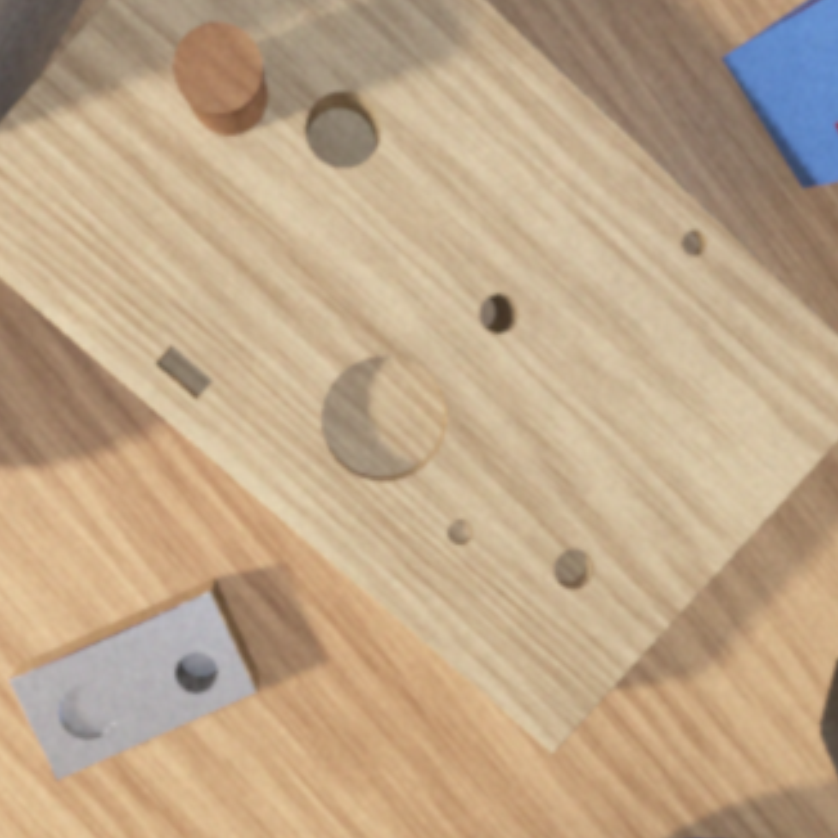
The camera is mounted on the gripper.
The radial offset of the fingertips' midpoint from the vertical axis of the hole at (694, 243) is 10.8 cm.
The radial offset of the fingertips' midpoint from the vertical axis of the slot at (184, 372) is 4.2 cm.
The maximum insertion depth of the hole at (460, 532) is 0.3 cm.
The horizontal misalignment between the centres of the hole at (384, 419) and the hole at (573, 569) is 6.4 cm.
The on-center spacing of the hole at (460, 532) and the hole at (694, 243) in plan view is 9.6 cm.
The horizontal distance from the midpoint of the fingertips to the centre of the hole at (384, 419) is 1.6 cm.
